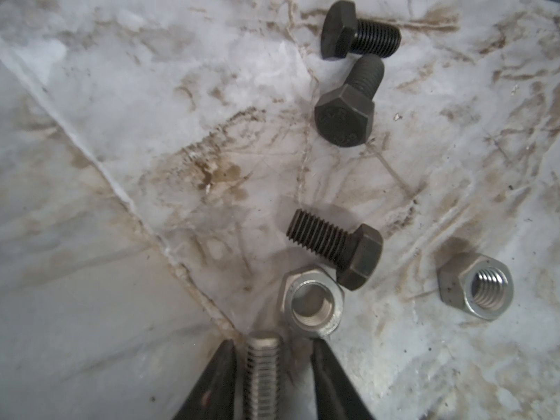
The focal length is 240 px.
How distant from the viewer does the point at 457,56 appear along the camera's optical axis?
0.384 feet

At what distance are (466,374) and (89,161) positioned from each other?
182 mm

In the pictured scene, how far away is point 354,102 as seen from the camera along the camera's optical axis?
0.086 m

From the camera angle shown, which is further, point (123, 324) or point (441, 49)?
point (441, 49)

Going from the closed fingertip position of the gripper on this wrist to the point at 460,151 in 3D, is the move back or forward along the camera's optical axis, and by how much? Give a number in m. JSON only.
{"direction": "forward", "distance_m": 0.020}

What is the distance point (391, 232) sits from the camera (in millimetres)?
106

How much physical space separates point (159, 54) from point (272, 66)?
4.7cm

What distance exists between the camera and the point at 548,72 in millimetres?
123

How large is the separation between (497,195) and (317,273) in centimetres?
9.7

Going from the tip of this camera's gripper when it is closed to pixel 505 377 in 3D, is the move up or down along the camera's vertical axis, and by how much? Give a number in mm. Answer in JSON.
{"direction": "down", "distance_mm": 19}

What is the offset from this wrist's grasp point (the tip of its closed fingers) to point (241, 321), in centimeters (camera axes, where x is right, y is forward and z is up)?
(-1.4, 0.1, 1.1)

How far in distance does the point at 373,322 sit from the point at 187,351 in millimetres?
79

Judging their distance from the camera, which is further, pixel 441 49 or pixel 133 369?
pixel 441 49

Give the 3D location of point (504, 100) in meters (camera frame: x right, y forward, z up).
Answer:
(0.109, 0.119, 0.050)

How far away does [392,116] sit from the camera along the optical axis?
110 millimetres

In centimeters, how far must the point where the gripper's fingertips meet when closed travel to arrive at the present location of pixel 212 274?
3.9

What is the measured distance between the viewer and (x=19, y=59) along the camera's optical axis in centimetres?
9.1

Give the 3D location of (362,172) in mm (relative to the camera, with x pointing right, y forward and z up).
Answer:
(37, 106, 16)

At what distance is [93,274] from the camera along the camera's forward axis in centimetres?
8.9

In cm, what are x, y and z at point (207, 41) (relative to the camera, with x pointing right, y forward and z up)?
(-3.1, 10.1, 6.7)

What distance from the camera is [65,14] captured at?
3.73 inches

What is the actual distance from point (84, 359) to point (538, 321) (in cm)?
19.8

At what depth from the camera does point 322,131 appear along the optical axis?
10.2 centimetres

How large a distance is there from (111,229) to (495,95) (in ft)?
0.598
